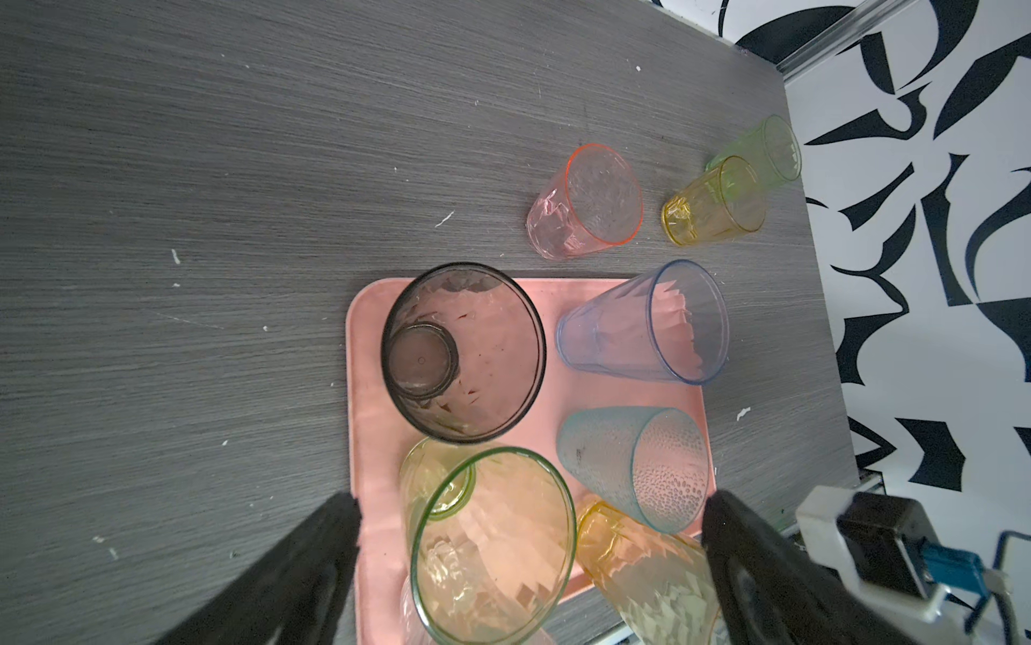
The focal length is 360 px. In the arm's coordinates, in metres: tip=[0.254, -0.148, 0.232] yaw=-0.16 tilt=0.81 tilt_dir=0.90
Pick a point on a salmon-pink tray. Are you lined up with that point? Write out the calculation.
Salmon-pink tray: pixel (381, 435)
Going straight down, the gripper lands at: (398, 436)
Error right in the image ≈ -0.012 m
Error up in the image ≈ 0.001 m
Image right, in the arm's axes = (cos(yaw), sin(yaw)) = (cos(-0.16), sin(-0.16)) = (0.987, -0.159)
Image up, in the arm's axes = (-sin(yaw), cos(yaw)) = (0.159, 0.987)
Move = error right × image right + error up × image up = -0.012 × (0.987, -0.159) + 0.001 × (0.159, 0.987) = (-0.012, 0.003) m
New position = tip + move = (0.254, -0.148) + (-0.012, 0.003) = (0.242, -0.145) m
Length of the move = √((-0.012)² + 0.003²) = 0.012 m
Lined up (within 0.02 m)? 0.012 < 0.02, so yes
